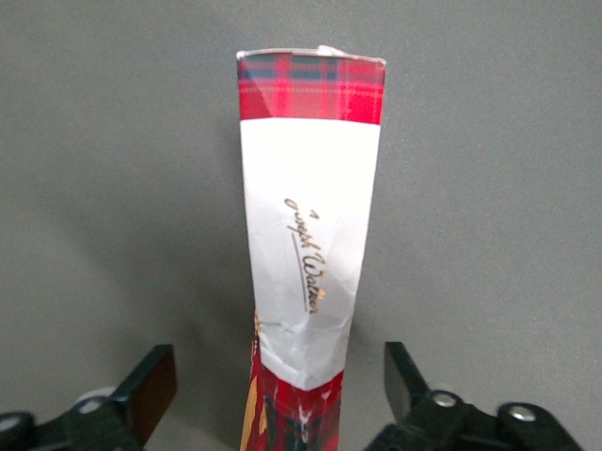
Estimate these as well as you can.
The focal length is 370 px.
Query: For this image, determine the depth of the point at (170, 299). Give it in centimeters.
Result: 21.4 centimeters
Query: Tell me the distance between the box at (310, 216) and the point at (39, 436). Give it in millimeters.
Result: 95 millimeters
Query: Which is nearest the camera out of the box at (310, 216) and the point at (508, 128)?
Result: the box at (310, 216)
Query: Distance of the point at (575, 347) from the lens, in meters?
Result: 0.224 meters
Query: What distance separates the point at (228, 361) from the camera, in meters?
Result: 0.220 meters
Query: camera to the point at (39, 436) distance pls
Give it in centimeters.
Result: 9.9 centimeters
